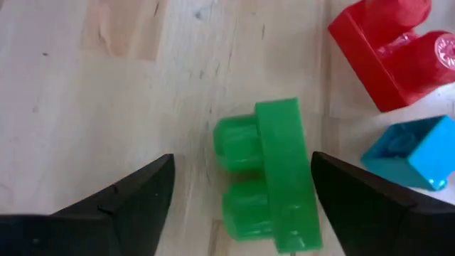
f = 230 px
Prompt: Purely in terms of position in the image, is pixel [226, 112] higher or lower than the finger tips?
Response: Higher.

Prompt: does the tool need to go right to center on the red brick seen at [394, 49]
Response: Yes.

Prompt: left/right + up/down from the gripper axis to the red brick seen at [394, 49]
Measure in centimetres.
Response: right: 8.1, up: 5.1

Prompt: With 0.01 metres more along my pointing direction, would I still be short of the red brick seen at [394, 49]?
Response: Yes.

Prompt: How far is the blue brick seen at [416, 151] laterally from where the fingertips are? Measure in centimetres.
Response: right: 7.8

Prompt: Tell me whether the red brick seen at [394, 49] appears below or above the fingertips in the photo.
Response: Above.

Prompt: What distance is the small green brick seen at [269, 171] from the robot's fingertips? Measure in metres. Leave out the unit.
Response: 0.013

